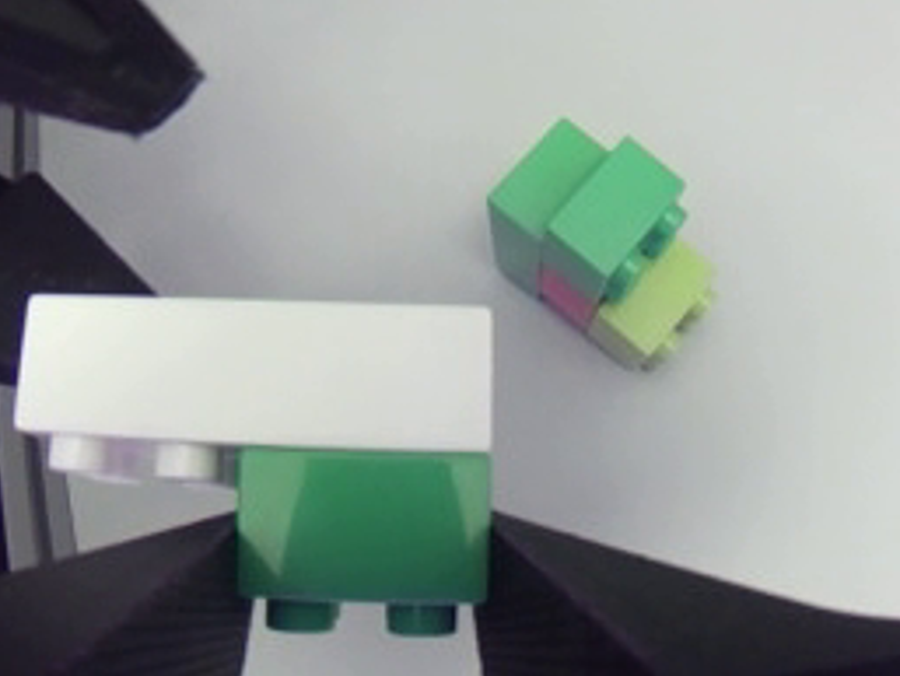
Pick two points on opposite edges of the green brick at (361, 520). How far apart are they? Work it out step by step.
Physical size: about 1.9 cm
Endpoints: (360, 599), (363, 452)
Size in pixels = sqrt((363 - 360)^2 + (599 - 452)^2) = 147 px
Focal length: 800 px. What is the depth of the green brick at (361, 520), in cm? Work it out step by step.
Depth = focal length * physical size / size in pixels = 800 * 1.9 / 147 = 10.3 cm
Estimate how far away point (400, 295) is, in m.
0.28
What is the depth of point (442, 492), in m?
0.10
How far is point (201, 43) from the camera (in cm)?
42.8
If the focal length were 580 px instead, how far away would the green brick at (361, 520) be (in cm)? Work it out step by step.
Depth = focal length * physical size / size in pixels = 580 * 1.9 / 147 = 7.5 cm
